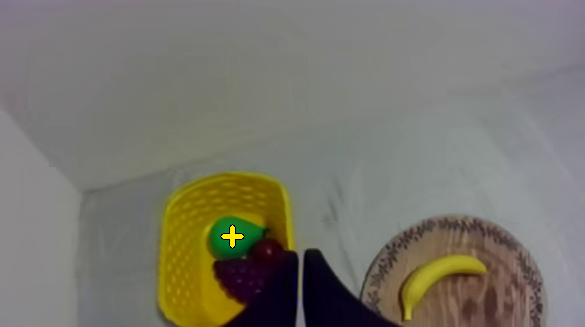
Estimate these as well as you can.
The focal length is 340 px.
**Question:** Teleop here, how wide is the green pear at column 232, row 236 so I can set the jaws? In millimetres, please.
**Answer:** 82 mm.

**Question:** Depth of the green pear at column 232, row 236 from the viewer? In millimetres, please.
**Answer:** 503 mm.

